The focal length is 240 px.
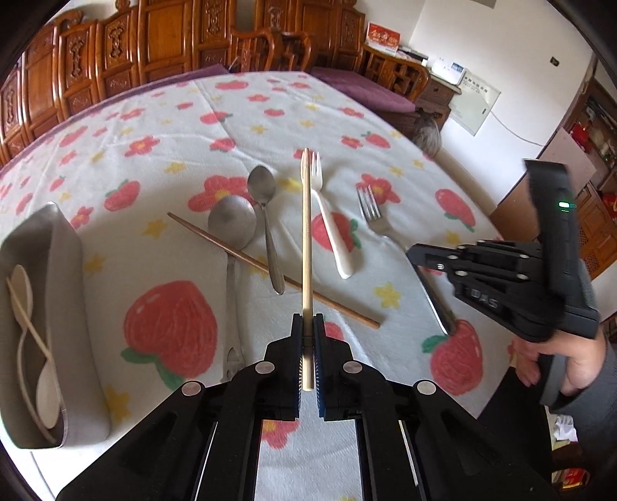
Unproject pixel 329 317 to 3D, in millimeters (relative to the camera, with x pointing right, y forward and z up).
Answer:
(17, 179, -43)

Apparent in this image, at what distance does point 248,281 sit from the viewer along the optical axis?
18.1cm

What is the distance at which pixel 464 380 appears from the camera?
167 mm

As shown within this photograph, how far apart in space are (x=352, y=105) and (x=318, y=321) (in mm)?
502

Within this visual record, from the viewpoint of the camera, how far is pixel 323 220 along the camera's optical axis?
0.751 ft

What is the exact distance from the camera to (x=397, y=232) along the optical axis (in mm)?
242

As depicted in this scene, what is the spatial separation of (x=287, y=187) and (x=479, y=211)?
0.321m

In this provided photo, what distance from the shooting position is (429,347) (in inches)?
7.07

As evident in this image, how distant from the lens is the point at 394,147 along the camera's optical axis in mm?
354

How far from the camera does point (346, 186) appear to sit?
0.265 metres

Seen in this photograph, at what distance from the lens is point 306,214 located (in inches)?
6.37

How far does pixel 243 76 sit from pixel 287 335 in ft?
2.045

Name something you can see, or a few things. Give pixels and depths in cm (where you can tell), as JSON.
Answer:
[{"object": "pale wooden chopstick", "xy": [306, 231], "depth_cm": 15.5}, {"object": "dark brown chopstick", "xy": [250, 260], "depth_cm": 18.6}, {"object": "grey metal tray", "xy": [67, 269]}]

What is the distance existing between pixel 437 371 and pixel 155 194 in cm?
32.5

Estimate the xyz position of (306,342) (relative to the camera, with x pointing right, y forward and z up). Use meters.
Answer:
(-0.001, 0.109, -0.038)

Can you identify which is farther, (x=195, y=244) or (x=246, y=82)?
(x=246, y=82)

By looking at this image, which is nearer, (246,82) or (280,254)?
(280,254)

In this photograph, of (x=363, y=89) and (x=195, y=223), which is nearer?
(x=195, y=223)
